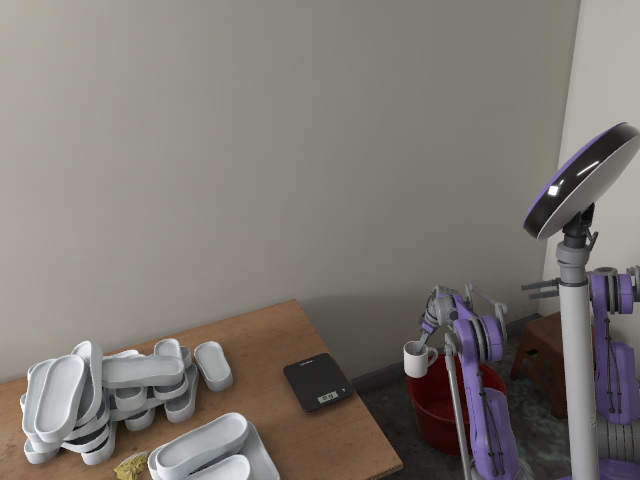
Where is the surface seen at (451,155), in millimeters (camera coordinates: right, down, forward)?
(568, -365, 1970)

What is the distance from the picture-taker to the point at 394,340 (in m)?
2.265

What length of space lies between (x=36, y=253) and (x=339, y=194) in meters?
1.093

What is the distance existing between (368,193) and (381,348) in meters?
0.820

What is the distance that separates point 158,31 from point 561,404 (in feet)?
7.111

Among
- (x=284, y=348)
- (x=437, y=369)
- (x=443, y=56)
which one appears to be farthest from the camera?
(x=437, y=369)

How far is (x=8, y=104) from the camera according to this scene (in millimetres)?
1330

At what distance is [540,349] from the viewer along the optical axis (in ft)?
6.821

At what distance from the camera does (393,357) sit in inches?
90.86

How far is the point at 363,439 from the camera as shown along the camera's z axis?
125.7 centimetres

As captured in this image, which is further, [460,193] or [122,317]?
[460,193]

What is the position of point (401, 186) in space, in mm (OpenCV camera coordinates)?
(346, -227, 1937)

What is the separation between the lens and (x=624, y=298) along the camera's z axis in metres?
1.069

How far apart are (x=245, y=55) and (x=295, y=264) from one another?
820 mm

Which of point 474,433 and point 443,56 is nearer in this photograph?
point 474,433

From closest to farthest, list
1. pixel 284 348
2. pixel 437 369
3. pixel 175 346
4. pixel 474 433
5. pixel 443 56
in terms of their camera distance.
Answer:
pixel 474 433
pixel 175 346
pixel 284 348
pixel 443 56
pixel 437 369

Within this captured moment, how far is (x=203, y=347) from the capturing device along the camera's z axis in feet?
5.439

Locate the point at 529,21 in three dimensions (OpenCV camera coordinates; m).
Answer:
(0.854, -0.891, 1.861)

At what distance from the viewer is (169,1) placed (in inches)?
54.32

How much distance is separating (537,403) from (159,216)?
1.876 metres

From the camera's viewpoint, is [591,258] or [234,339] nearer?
[234,339]

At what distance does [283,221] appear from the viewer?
5.894 feet

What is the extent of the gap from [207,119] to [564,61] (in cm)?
156.7
